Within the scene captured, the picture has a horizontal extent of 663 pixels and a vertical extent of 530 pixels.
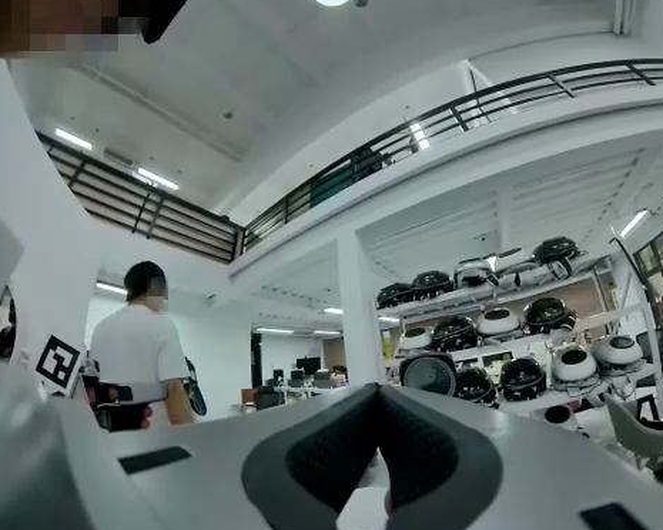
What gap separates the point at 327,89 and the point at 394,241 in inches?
108.78

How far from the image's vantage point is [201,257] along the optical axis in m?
3.414

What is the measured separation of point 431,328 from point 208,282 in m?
3.573

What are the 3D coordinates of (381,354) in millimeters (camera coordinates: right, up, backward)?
(386, -722, -1613)

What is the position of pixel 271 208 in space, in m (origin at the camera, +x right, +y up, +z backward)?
(-1.020, 0.945, -3.645)

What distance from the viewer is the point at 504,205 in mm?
1793

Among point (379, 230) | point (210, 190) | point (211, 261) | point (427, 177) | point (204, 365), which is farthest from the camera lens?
point (210, 190)

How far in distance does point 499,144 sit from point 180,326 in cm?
550.6

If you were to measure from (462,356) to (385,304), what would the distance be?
727 mm

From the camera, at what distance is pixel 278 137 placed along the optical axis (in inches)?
155.85

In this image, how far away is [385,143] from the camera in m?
2.462

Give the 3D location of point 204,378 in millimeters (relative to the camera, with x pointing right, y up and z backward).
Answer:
(-2630, -2176, -3840)

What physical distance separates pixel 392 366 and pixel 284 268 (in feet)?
6.152

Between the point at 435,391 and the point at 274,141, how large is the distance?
185.28 inches

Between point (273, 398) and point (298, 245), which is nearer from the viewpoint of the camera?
point (298, 245)

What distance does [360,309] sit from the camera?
1732 mm

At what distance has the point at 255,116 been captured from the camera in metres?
3.749

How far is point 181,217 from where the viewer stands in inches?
132.88

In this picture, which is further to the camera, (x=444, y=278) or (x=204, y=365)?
(x=204, y=365)

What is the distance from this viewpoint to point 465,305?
1.766 metres

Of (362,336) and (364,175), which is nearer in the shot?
(362,336)

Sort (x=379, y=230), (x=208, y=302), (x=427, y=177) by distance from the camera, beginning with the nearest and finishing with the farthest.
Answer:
1. (x=427, y=177)
2. (x=379, y=230)
3. (x=208, y=302)

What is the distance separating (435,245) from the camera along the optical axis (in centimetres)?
287.3
